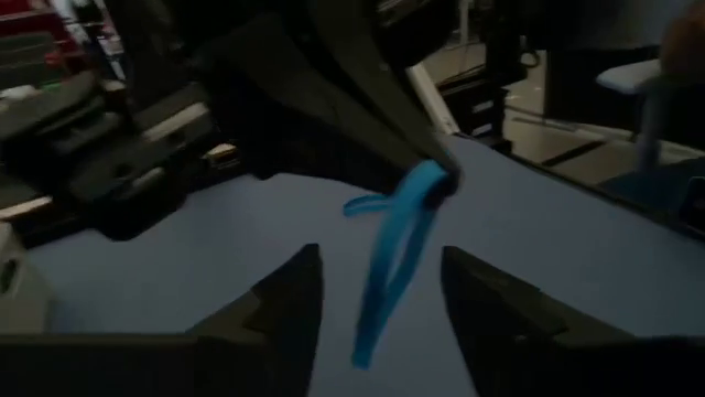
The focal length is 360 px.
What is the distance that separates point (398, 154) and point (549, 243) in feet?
0.865

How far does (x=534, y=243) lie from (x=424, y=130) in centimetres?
25.4

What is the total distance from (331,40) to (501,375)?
0.104 meters

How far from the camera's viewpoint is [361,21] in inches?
4.85

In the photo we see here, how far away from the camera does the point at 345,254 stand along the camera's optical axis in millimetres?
342

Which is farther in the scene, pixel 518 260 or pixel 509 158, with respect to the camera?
pixel 509 158

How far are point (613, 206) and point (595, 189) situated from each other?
3.0cm

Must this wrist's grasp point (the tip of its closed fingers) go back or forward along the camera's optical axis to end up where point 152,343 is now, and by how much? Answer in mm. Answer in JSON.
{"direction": "back", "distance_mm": 75}

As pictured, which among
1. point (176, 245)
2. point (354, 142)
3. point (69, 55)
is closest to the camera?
point (354, 142)

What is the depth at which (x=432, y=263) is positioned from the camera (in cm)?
31.3

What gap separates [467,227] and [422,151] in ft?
0.857

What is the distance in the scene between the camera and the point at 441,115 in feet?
1.811

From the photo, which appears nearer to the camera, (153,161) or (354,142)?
(354,142)

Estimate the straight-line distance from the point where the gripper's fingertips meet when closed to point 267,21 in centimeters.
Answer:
8.5

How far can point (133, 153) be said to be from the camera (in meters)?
0.123

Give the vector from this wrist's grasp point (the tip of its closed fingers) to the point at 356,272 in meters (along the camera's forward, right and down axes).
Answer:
(0.208, -0.009, 0.044)

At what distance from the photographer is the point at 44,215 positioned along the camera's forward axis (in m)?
0.477

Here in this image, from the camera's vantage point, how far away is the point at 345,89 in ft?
0.369

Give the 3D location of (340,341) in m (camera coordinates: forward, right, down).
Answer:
(0.259, -0.010, 0.101)

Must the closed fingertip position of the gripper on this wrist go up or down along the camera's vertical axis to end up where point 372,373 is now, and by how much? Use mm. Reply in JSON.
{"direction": "down", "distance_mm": 94}

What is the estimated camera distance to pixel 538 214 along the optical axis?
1.131 feet

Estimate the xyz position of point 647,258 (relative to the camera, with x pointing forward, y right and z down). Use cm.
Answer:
(27.8, 23.0, 4.5)

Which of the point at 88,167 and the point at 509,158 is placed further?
the point at 509,158

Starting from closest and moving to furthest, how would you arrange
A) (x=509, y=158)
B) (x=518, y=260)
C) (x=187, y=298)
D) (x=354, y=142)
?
(x=354, y=142)
(x=518, y=260)
(x=187, y=298)
(x=509, y=158)

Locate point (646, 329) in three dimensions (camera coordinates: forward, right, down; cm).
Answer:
(22.9, 18.9, 8.3)

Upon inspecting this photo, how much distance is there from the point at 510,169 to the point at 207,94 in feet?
1.259

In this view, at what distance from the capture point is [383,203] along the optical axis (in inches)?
15.89
